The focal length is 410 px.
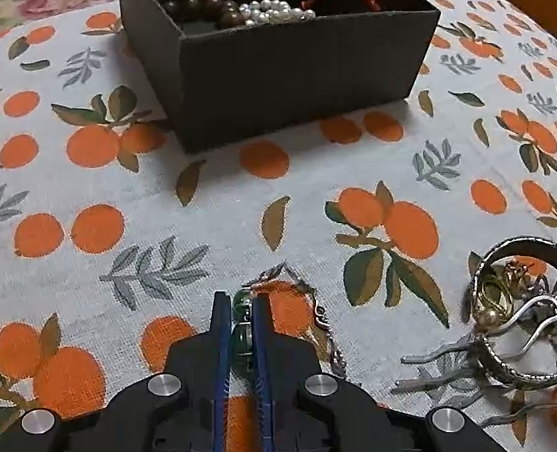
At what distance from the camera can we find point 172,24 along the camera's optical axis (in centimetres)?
12.4

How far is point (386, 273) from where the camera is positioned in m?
0.150

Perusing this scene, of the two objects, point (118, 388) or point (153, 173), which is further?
point (153, 173)

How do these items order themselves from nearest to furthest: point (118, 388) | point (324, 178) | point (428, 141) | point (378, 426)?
point (378, 426) → point (118, 388) → point (324, 178) → point (428, 141)

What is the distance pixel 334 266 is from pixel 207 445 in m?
0.090

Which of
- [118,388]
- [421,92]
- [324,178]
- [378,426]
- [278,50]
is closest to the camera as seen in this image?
[378,426]

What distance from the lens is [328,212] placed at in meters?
0.162

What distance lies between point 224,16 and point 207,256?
157 millimetres

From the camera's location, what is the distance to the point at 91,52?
20.5 centimetres

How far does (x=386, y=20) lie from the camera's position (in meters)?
0.154

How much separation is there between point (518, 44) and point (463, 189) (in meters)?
0.231

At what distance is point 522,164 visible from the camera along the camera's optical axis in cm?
20.0

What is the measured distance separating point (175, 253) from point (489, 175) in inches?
6.18

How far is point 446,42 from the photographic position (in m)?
0.266

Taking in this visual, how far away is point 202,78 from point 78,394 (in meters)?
0.114

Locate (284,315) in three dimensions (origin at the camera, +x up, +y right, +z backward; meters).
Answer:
(-0.030, 0.002, -0.135)

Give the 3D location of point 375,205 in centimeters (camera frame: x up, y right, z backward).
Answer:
(0.8, 4.0, -16.7)

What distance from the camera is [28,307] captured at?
12.0 centimetres

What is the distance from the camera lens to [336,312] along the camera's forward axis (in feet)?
0.453

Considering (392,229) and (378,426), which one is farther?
(392,229)

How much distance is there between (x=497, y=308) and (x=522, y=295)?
0.055 ft

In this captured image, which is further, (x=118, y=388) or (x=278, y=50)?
(x=278, y=50)

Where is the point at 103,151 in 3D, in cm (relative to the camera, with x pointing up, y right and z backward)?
(3.2, -7.5, -16.3)
